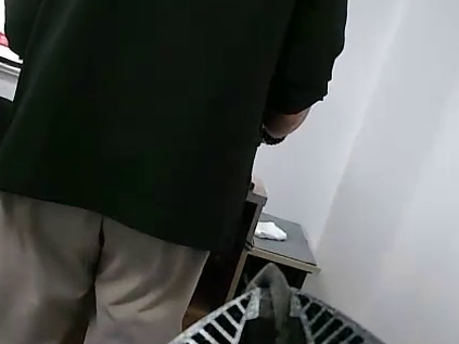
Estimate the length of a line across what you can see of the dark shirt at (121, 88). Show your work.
Real size ≈ 42.8 cm
Edge pixels: (20, 78), (306, 107)
Size in pixels = √((306 - 20)² + (107 - 78)²) = 287 px
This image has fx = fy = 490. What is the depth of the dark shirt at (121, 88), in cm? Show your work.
Distance = focal length × real size / size in pixels = 490 × 42.8 / 287 = 73.1 cm
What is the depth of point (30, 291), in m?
0.763
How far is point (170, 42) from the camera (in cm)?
67.3
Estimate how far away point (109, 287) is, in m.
0.788
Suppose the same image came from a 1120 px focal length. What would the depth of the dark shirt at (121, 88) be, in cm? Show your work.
Distance = focal length × real size / size in pixels = 1120 × 42.8 / 287 = 167.0 cm
